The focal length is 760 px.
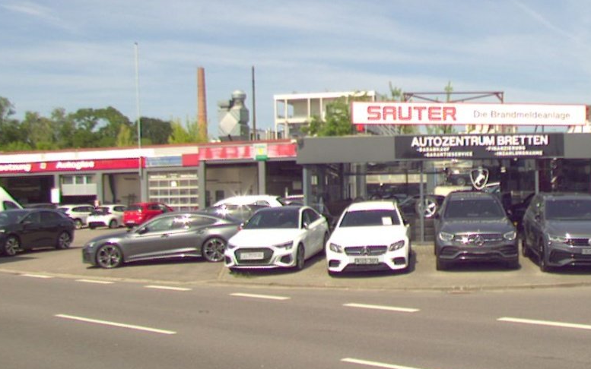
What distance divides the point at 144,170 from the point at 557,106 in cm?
3476

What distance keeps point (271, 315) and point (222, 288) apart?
5111 millimetres

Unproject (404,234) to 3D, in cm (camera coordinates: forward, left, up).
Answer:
(1727, -252, -111)

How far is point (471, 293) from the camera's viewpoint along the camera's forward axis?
14719 mm

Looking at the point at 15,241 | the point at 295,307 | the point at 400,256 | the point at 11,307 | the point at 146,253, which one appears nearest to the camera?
the point at 295,307

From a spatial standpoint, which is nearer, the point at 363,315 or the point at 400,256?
the point at 363,315

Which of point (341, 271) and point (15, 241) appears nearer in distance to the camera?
point (341, 271)

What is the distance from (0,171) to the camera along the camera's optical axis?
59.8 metres

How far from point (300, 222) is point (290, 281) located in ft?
8.06

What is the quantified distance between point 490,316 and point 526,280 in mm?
4552

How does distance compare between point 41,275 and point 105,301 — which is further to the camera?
point 41,275

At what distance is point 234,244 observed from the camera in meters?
18.2

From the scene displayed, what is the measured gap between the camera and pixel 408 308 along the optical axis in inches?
489

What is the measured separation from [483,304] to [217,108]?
180ft

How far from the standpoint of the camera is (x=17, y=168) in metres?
58.9

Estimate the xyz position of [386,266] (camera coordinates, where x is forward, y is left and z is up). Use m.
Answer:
(16.19, -1.98, -1.72)

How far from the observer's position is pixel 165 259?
69.7 feet

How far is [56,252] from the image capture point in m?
30.7

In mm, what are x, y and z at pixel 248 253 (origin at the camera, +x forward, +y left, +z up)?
(17994, 1041, -1564)

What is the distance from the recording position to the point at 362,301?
1371cm

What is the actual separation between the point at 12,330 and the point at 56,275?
11.1 metres

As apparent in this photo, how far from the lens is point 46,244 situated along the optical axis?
30030 mm

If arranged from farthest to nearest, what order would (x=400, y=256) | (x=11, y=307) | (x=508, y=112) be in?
1. (x=508, y=112)
2. (x=400, y=256)
3. (x=11, y=307)
